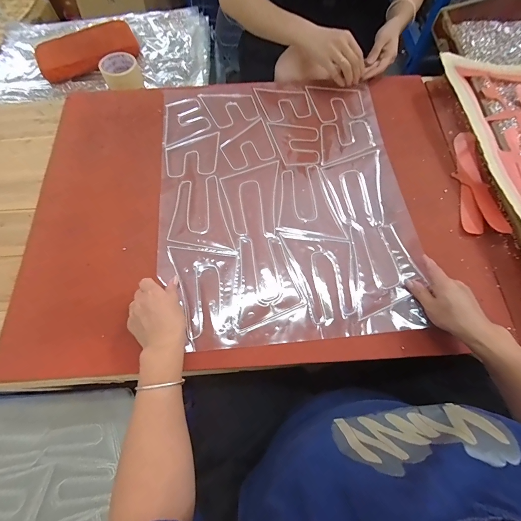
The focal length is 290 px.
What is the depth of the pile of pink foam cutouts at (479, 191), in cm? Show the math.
Endpoints: (461, 132), (503, 233)
Actual size ~ 20.2 cm
Size in the image = sqrt((503 - 461)**2 + (233 - 132)**2) = 109 px
Depth = focal length * actual size / size in the image = 290 * 20.2 / 109 = 53.7 cm
